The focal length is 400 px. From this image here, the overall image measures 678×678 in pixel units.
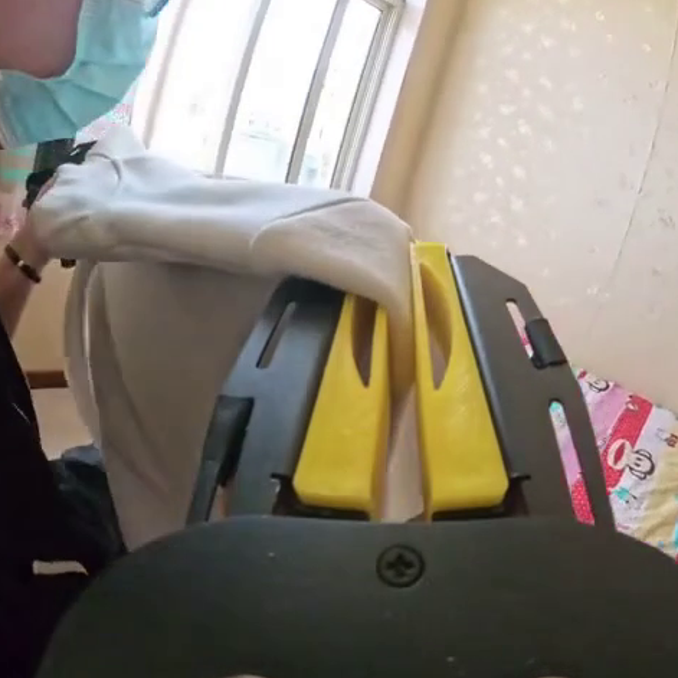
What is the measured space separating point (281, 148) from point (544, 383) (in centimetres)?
224.7

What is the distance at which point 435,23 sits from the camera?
1892 mm

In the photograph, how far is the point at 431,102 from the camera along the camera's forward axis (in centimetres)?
216.2

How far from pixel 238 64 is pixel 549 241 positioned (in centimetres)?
176.9

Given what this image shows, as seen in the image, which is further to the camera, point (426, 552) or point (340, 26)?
point (340, 26)

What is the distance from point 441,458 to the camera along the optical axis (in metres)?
0.068

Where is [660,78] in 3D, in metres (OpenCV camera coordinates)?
(1.395, -1.089, 1.140)

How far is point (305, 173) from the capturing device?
2.198 metres

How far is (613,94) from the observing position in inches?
52.32

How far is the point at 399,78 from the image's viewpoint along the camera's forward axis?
2.020 meters

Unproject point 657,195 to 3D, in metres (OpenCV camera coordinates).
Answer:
(1.341, -0.559, 1.283)

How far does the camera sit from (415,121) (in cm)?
217.3

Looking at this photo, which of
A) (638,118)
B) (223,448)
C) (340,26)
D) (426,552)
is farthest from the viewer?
(340,26)

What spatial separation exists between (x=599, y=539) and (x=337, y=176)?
2.481 metres

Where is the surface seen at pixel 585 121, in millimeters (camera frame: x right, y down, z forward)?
(1151, -992, 1473)

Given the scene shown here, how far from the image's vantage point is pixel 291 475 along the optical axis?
2.73 inches

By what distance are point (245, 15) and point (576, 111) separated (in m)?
1.716

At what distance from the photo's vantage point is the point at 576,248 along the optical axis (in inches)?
63.91

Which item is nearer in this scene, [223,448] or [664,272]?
[223,448]

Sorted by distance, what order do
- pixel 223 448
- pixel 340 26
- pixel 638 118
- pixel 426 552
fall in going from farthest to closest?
pixel 340 26
pixel 638 118
pixel 223 448
pixel 426 552

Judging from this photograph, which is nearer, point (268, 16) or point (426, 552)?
point (426, 552)

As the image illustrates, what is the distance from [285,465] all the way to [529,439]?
43mm

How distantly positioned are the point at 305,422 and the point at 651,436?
64.56 inches
